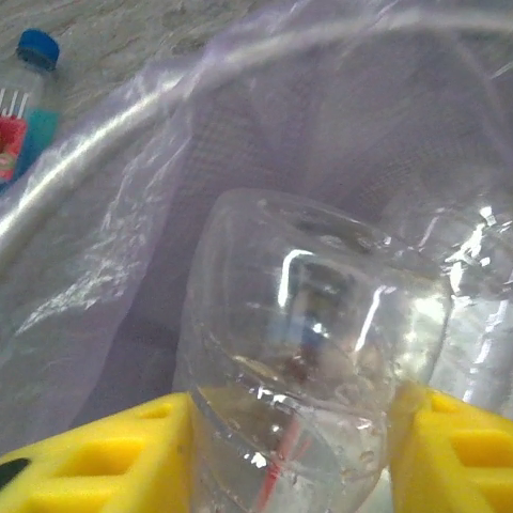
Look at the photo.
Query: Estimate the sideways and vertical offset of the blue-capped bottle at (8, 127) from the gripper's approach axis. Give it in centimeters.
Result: The alignment correction needed for the blue-capped bottle at (8, 127) in gripper coordinates is 22.0 cm to the left and 2.3 cm up.
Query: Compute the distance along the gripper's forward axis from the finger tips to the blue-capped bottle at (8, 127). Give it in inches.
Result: It's 10.4 in.
